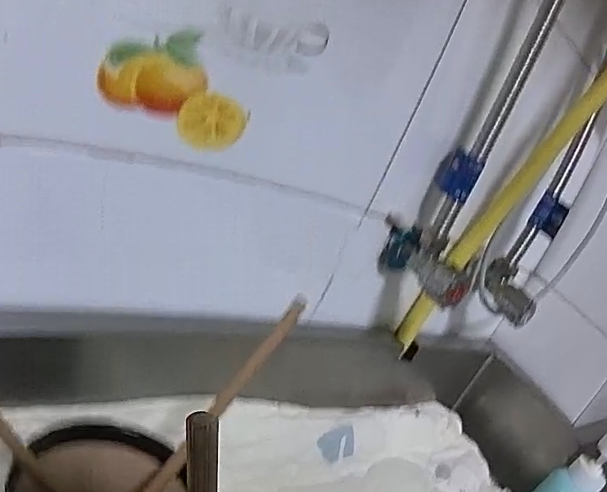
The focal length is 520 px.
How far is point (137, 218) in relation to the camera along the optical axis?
12.31 inches

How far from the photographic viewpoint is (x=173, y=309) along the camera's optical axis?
362 mm

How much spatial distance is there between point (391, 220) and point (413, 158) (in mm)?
57

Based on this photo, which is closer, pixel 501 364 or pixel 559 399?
pixel 559 399

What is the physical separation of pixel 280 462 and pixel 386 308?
0.592 ft

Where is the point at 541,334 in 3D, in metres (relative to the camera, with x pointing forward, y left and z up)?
(0.606, -0.305, -0.093)

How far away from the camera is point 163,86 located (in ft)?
0.92

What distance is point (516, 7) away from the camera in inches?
15.33

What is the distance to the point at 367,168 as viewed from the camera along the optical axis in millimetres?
395

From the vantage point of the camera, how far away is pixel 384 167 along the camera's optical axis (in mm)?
405

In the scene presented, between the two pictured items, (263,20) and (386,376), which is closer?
(263,20)

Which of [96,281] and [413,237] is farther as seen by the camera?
[413,237]

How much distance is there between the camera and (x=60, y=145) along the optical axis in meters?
0.26

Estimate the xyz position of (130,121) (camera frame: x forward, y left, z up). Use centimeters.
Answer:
(28.0, 9.4, 7.5)

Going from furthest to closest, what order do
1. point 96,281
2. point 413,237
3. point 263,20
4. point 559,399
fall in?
point 559,399
point 413,237
point 96,281
point 263,20

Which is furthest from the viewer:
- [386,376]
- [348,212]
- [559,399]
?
[559,399]

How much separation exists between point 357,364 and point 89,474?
11.47 inches

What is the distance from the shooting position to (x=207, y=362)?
1.216ft

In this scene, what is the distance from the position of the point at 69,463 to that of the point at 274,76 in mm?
255

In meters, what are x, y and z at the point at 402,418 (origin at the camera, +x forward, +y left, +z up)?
(0.523, -0.108, -0.176)

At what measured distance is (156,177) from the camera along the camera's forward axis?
30.6cm

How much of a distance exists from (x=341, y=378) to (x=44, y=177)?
321 millimetres

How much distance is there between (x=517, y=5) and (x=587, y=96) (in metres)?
0.09
